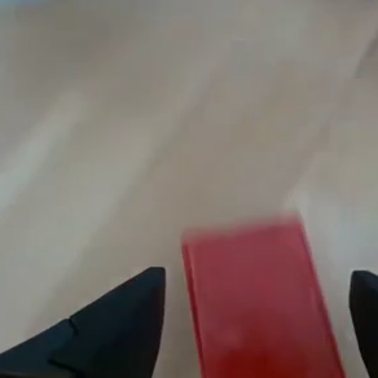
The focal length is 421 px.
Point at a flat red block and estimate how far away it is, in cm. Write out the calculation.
Location: (263, 333)
Opposite edges: (198, 349), (331, 329)
Span in pixels = sqrt((331 - 198)^2 + (349 - 329)^2) = 134 px
Physical span ≈ 3.5 cm
Depth = focal length * physical span / span in pixels = 421 * 3.5 / 134 = 11.0 cm
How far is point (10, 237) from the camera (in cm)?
13.7
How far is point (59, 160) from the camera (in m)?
0.15
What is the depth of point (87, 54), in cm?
16.9
